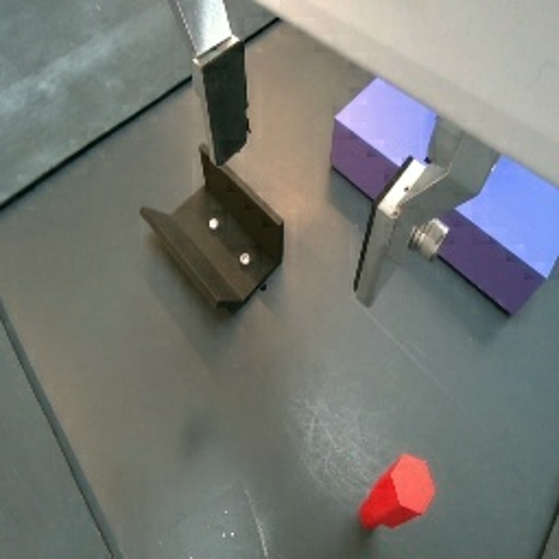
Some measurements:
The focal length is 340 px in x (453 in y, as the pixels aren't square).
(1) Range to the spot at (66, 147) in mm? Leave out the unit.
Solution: 417
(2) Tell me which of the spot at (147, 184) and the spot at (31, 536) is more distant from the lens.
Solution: spot at (147, 184)
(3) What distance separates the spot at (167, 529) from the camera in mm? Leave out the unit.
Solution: 256
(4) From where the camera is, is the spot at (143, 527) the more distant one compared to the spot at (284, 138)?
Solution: no
